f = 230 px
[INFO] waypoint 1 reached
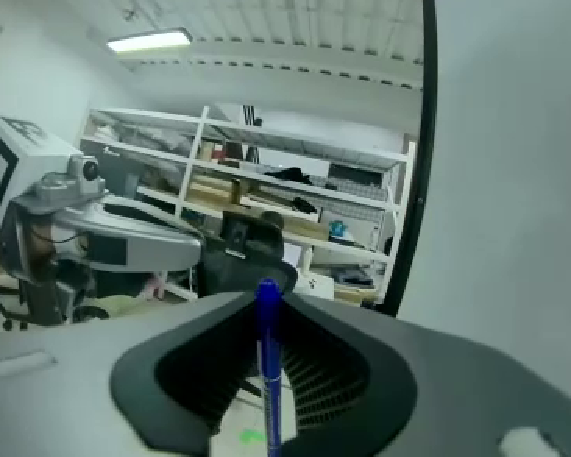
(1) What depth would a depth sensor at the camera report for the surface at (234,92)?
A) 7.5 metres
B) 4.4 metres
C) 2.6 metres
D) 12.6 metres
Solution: C
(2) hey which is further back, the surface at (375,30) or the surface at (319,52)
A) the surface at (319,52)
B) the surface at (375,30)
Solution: A
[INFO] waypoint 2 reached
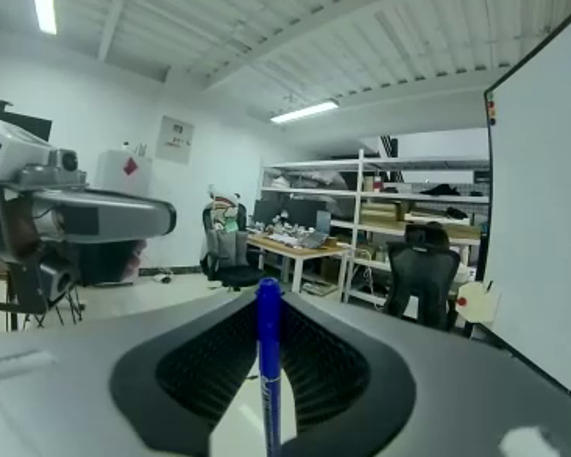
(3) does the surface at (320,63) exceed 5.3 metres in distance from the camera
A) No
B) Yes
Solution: A
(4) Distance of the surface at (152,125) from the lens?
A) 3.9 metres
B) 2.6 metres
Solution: B
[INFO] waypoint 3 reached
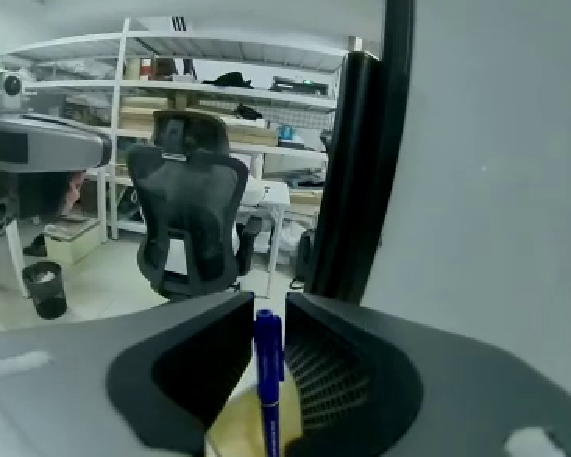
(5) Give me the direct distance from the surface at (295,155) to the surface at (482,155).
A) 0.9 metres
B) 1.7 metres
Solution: B
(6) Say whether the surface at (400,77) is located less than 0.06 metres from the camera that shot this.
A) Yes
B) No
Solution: B
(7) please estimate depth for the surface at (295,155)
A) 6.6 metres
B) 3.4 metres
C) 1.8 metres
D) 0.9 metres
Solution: C
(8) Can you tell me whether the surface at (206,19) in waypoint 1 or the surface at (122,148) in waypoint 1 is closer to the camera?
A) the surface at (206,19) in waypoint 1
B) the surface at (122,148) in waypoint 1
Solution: A
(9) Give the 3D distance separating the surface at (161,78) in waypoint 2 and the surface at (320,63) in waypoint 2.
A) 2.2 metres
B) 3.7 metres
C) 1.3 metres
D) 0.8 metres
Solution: A
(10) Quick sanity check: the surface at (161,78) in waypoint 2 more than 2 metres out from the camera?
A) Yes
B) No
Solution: A
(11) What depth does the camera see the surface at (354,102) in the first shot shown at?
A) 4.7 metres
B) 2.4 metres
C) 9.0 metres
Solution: B
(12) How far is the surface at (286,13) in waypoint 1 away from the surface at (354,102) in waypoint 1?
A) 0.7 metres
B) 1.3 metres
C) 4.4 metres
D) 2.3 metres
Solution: B
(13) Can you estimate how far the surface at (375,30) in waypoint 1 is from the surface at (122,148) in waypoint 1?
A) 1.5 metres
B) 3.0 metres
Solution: B
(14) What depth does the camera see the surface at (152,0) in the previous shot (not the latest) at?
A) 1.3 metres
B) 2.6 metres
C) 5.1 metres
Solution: A
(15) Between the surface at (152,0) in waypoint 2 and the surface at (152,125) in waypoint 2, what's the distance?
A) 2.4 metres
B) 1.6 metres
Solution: B
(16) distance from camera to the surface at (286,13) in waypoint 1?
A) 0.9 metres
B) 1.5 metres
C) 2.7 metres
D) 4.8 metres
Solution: B
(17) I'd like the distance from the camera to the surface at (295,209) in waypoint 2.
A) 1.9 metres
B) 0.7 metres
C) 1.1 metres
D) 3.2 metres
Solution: D
